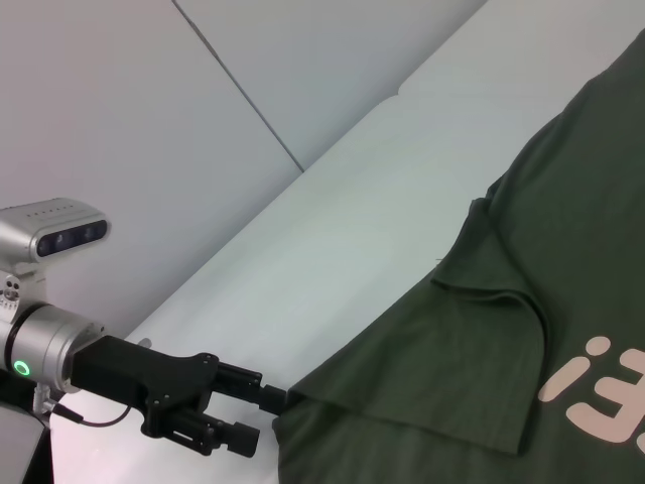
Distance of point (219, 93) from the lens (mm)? 745 millimetres
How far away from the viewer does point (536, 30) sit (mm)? 693 millimetres
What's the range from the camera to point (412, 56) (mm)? 847 millimetres
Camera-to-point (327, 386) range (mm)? 444 millimetres
